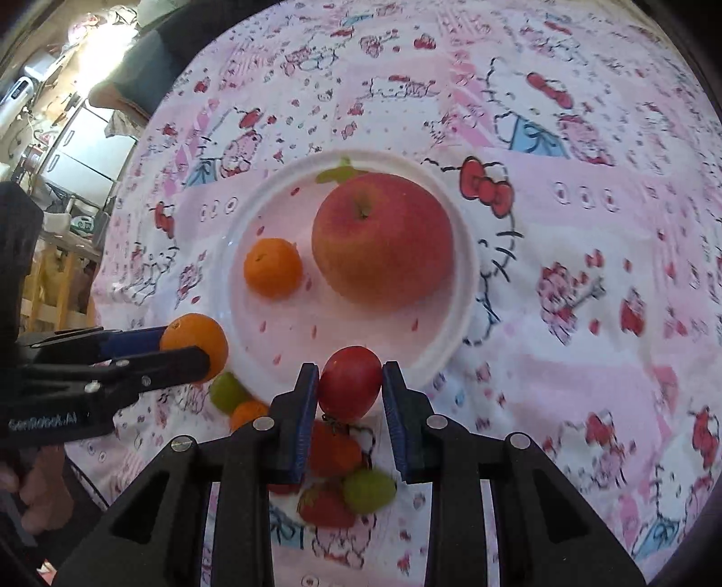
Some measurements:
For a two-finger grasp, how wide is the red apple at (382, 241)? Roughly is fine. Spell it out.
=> Seven centimetres
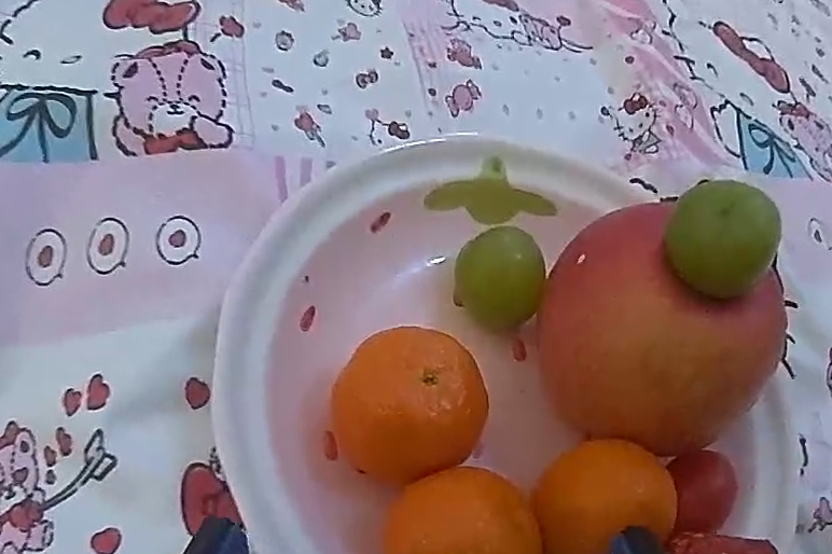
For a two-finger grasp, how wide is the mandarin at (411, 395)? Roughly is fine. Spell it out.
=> Four centimetres
